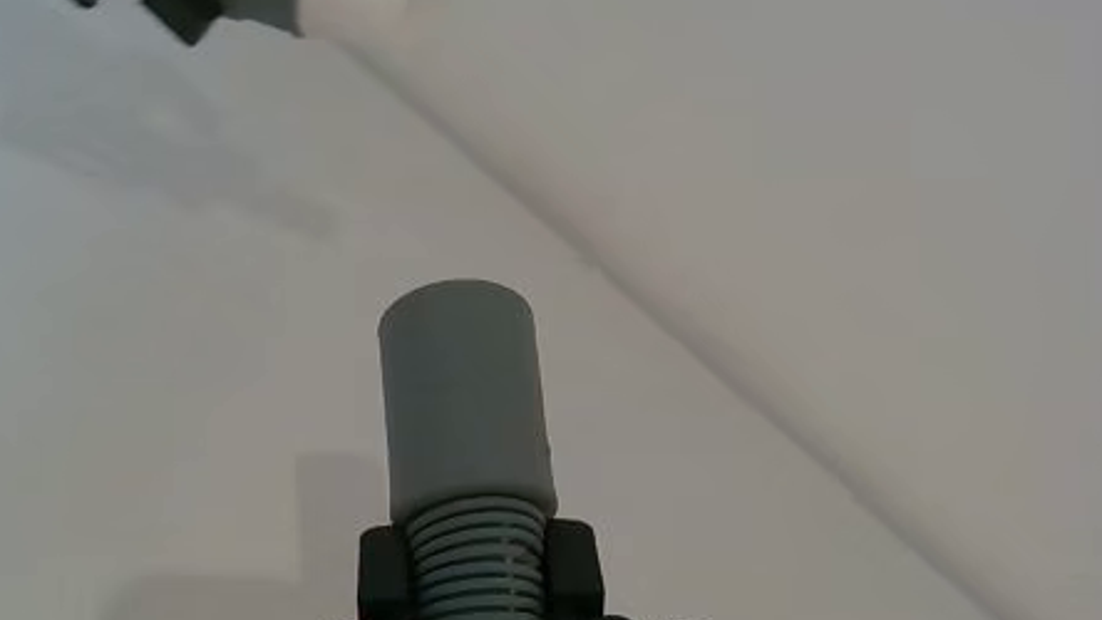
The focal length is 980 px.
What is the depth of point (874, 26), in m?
0.38
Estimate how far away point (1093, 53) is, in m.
0.34
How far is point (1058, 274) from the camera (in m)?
0.37
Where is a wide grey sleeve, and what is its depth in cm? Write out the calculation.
Location: (465, 393)
Edge pixels: (383, 405), (541, 394)
Size in pixels = sqrt((541 - 383)^2 + (405 - 394)^2) = 158 px
True size: about 2.9 cm
Depth = focal length * true size / size in pixels = 980 * 2.9 / 158 = 18.0 cm
